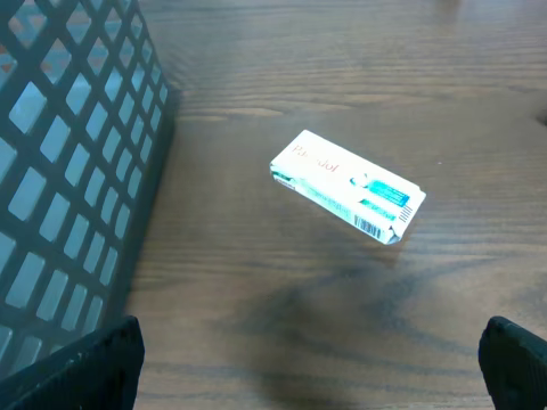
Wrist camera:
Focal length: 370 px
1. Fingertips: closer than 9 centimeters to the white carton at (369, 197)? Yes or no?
No.
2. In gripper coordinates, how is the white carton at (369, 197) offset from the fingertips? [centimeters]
In the gripper's frame, the offset from the fingertips to the white carton at (369, 197) is 4.7 centimeters right, 5.4 centimeters down and 20.3 centimeters forward.
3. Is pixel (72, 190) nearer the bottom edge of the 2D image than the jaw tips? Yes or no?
No.
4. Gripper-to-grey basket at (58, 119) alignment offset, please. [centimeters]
The offset is 14.0 centimeters left and 2.6 centimeters up.
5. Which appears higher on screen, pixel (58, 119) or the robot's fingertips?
In the photo, pixel (58, 119) appears higher than the robot's fingertips.
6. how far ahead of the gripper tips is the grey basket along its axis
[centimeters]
The grey basket: 13.3 centimeters.
